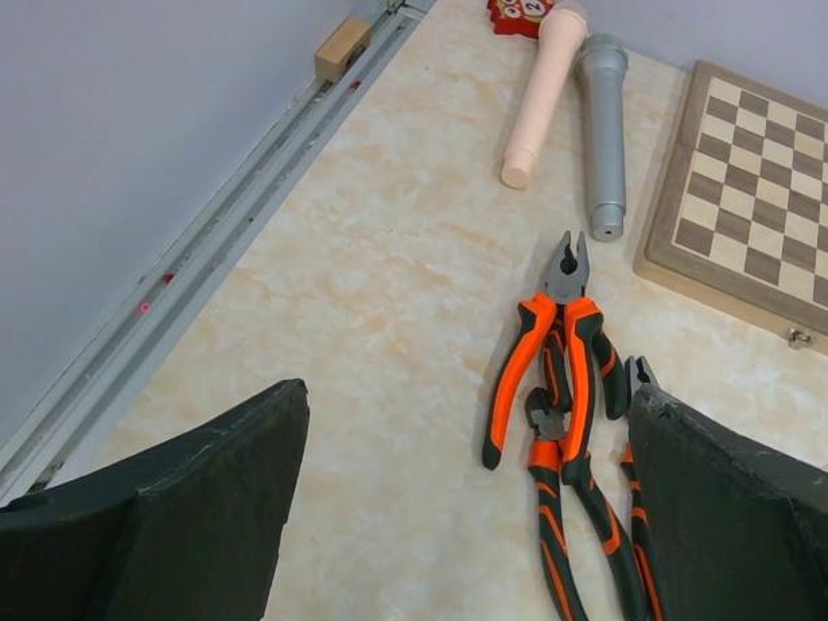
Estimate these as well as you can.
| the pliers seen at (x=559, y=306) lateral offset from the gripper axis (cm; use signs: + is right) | +6.9 |
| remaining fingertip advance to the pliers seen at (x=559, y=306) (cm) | 20.2 |
